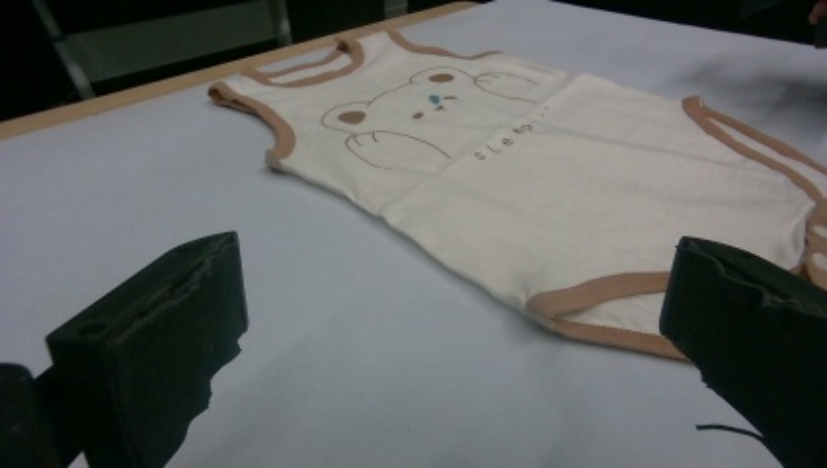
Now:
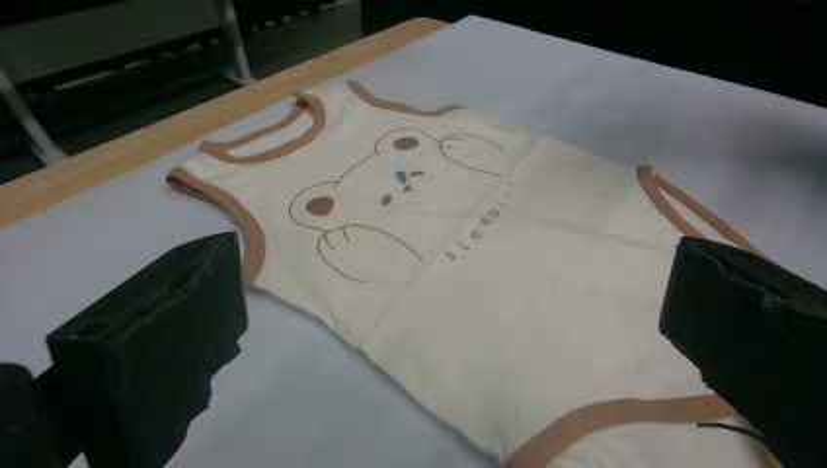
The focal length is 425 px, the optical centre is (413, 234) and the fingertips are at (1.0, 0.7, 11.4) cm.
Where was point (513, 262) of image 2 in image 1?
[546, 163]
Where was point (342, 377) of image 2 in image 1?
[359, 236]
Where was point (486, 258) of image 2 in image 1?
[517, 159]
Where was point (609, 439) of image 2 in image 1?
[644, 303]
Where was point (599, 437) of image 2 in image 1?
[634, 301]
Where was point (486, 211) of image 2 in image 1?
[519, 126]
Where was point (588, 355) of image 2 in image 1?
[623, 235]
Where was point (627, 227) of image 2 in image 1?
[671, 143]
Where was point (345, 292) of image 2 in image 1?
[370, 175]
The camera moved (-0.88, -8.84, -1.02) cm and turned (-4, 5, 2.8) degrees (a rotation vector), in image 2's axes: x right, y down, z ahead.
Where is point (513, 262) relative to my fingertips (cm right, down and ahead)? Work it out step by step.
Same point in image 1: (546, 163)
Lens distortion: small
Corrected for the turn = (546, 163) rotated by (4, -5, -2.8) degrees = (504, 129)
Disparity in y = 129 - 262 = -133 px
Pixels from centre = 129 - 234 = -105 px
Depth = (focal length * move down - pixels from centre * move ahead) / disparity = (425 * (-8.84) - (-105) * (-1.02)) / (-133) = (-3757 - 107.1) / (-133) = -3864.1 / (-133) = 29.1 cm
Right of the camera = (x - centre x) * depth / focal length = (513 - 413) * 29.1 / 425 = 6.8 cm
Down from the camera = (y - centre y) * depth / focal length = (262 - 234) * 29.1 / 425 = 1.9 cm
From the fingertips = (right, down, depth) - fingertips = (6.8, 1.9, 29.1) - (1.0, 0.7, 11.4) = (5.8, 1.2, 17.7) cm
Would the fingertips close on that exact spot? no
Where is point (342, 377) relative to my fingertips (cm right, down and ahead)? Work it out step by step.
Same point in image 1: (359, 236)
Lens distortion: small
Corrected for the turn = (359, 236) rotated by (4, -5, -2.8) degrees = (320, 210)
Disparity in y = 210 - 377 = -167 px
Pixels from centre = 210 - 234 = -24 px
Depth = (focal length * move down - pixels from centre * move ahead) / disparity = (425 * (-8.84) - (-24) * (-1.02)) / (-167) = (-3757 - 24.48) / (-167) = -3781.48 / (-167) = 22.6 cm
Right of the camera = (x - centre x) * depth / focal length = (342 - 413) * 22.6 / 425 = -3.8 cm
Down from the camera = (y - centre y) * depth / focal length = (377 - 234) * 22.6 / 425 = 7.6 cm
From the fingertips = (right, down, depth) - fingertips = (-3.8, 7.6, 22.6) - (1.0, 0.7, 11.4) = (-4.8, 6.9, 11.2) cm
Would the fingertips close on that exact spot? no
